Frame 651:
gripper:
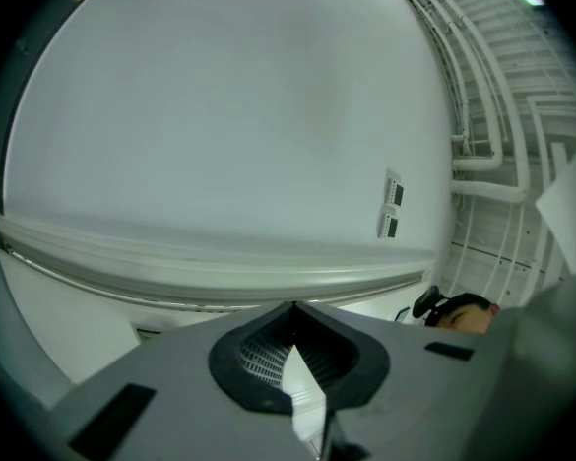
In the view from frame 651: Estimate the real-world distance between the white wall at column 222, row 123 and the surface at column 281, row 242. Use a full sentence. The Euclidean distance from the white wall at column 222, row 123 to the surface at column 281, row 242 measures 0.266 meters.
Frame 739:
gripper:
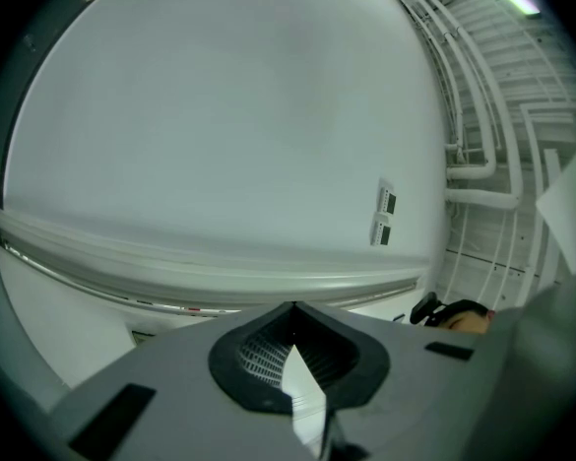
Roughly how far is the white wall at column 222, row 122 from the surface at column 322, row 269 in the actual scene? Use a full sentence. The distance of the white wall at column 222, row 122 from the surface at column 322, row 269 is about 0.401 meters.
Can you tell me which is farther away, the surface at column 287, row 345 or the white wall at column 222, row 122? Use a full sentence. Between the surface at column 287, row 345 and the white wall at column 222, row 122, the more distant from the lens is the white wall at column 222, row 122.
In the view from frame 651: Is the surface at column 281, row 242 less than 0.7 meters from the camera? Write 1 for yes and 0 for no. 1
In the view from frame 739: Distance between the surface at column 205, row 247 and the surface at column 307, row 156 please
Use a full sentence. The surface at column 307, row 156 lies at a distance from the surface at column 205, row 247 of about 0.295 meters.
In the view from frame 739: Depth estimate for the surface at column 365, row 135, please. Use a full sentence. The z-distance from the camera to the surface at column 365, row 135 is 0.371 meters.
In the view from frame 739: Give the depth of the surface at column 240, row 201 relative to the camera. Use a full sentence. The depth of the surface at column 240, row 201 is 0.282 meters.
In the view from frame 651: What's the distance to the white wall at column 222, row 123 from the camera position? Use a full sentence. The depth of the white wall at column 222, row 123 is 0.229 meters.
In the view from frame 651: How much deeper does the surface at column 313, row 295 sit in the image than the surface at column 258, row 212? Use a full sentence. The extra depth of the surface at column 313, row 295 over the surface at column 258, row 212 is 0.063 meters.
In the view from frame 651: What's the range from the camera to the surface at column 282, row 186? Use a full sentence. From where the picture was taken, the surface at column 282, row 186 is about 0.293 meters away.
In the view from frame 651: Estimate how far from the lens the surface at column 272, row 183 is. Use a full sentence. The surface at column 272, row 183 has a depth from the camera of 0.285 meters.
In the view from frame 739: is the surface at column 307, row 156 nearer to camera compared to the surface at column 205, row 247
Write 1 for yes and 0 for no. 0
